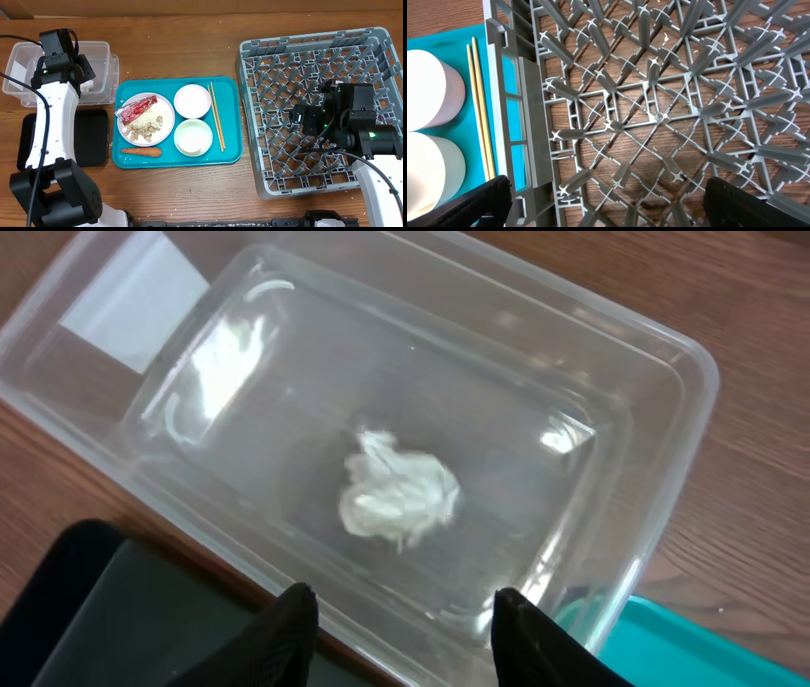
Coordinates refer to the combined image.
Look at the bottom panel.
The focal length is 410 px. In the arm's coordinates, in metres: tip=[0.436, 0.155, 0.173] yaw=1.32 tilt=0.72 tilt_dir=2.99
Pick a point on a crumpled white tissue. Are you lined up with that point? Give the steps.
Crumpled white tissue: at (395, 500)
Spot straight below the gripper: (425, 583)
Offset right in the image ≈ -0.018 m
Offset up in the image ≈ 0.050 m
Image right, in the arm's axes = (cos(yaw), sin(yaw)) = (cos(1.32), sin(1.32)) = (0.248, 0.969)
Image up, in the arm's axes = (-sin(yaw), cos(yaw)) = (-0.969, 0.248)
Move = offset right × image right + offset up × image up = -0.018 × (0.248, 0.969) + 0.050 × (-0.969, 0.248) = (-0.053, -0.005) m
New position = tip + move = (0.436, 0.155) + (-0.053, -0.005) = (0.383, 0.150) m
Length of the move = √((-0.053)² + (-0.005)²) = 0.053 m
Lined up (within 0.02 m)? 0.053 ≥ 0.02, so no
